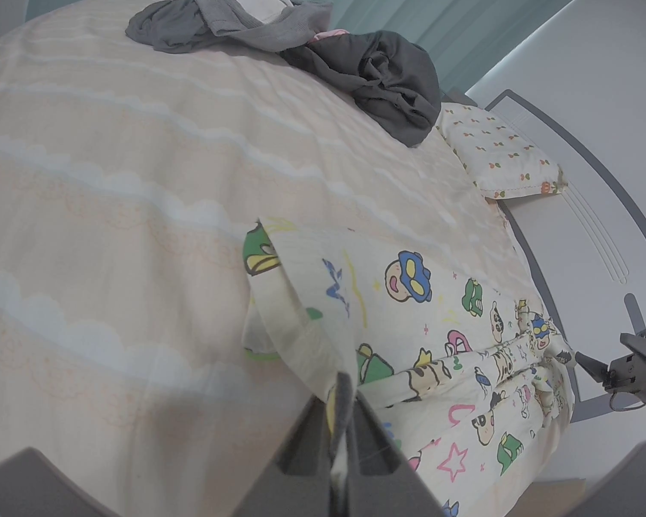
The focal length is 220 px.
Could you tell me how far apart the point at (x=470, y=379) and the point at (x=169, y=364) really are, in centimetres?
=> 18.0 cm
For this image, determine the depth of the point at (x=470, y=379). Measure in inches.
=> 4.9 in
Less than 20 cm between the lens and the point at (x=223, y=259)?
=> yes
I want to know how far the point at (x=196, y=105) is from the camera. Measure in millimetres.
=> 157 mm
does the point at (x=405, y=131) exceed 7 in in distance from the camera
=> yes
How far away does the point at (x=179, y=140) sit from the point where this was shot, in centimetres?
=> 13.0 cm
